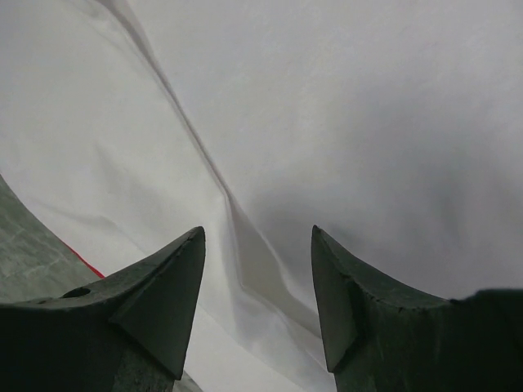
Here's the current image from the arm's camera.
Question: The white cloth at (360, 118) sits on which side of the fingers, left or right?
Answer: Right.

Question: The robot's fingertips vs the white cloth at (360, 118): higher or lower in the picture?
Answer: Lower.

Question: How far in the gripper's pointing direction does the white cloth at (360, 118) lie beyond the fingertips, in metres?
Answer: 0.038 m.

